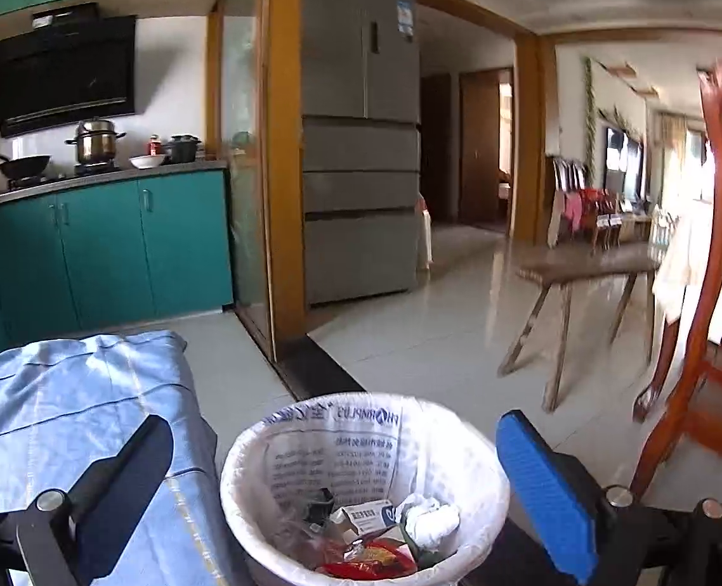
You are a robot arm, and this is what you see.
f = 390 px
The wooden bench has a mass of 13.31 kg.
Input: Estimate the distance from the camera to the light blue striped cloth seen at (25, 452). In centimetres, please.
Output: ~28.9 centimeters
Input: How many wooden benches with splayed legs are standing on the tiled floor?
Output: There is one wooden bench.
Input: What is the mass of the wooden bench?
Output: 13.31 kg
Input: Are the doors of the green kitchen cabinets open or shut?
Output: The green cabinet doors are shut.
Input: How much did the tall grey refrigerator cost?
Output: Can't tell from the photo.
